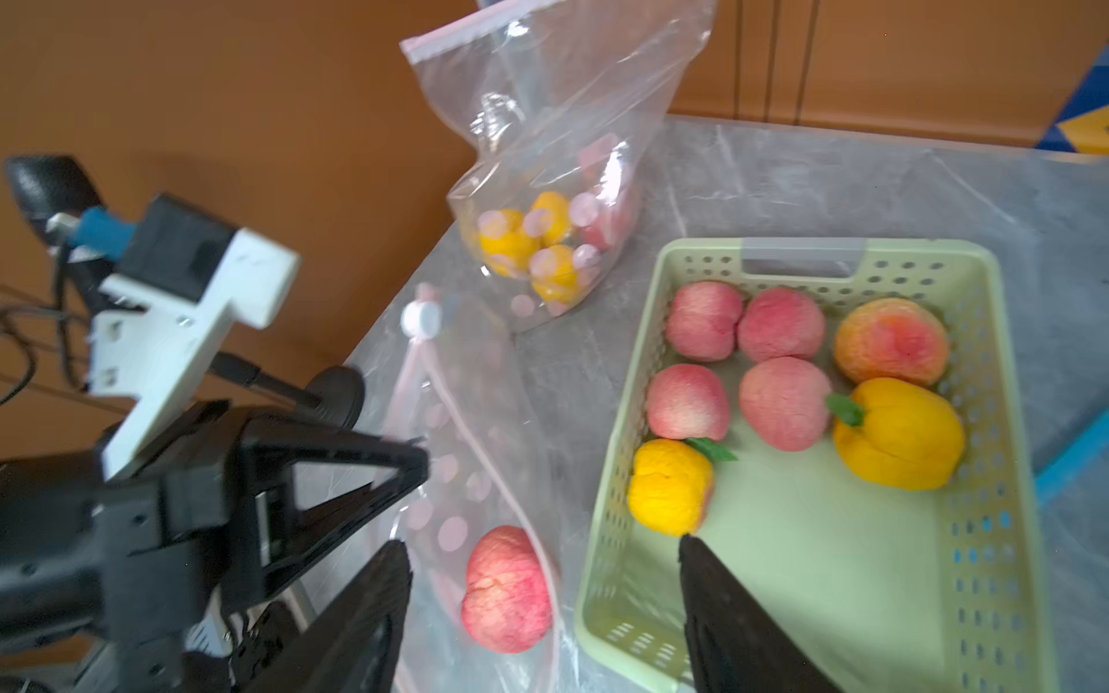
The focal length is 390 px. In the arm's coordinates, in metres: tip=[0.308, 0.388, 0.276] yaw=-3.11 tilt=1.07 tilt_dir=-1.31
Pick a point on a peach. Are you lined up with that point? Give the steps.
Peach: at (506, 591)
Spot straight below the gripper: (672, 587)
Gap right in the image ≈ -0.072 m
Gap up in the image ≈ -0.005 m
Image right, in the arm's axes = (cos(yaw), sin(yaw)) = (cos(-3.11), sin(-3.11)) = (-1.000, -0.032)
Image up, in the arm's axes = (-sin(yaw), cos(yaw)) = (0.032, -1.000)
Move = gap right × image right + gap up × image up = -0.072 × (-1.000, -0.032) + (-0.005) × (0.032, -1.000) = (0.072, 0.007) m
Target = tip + move = (0.308, 0.388) + (0.072, 0.007) = (0.380, 0.395) m
Length of the move = √(0.072² + 0.007²) = 0.072 m
Lined up (within 0.02 m)? 0.072 ≥ 0.02, so no
